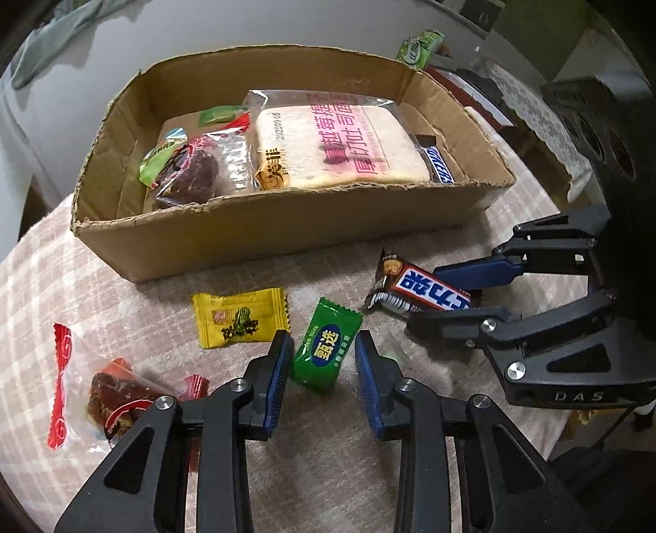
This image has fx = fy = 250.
Need the farther of the point at (472, 329) and the point at (159, 453) from the camera.
the point at (472, 329)
If I'm looking through this camera, how far away is the point at (497, 341)? Roughly is fine.
8 cm
Find the difference in distance from the camera, the point at (436, 370) versus the point at (197, 424). Roughly is fine.
7 cm
What distance separates the point at (354, 262) from the camera? Roughly is fine.
15 cm
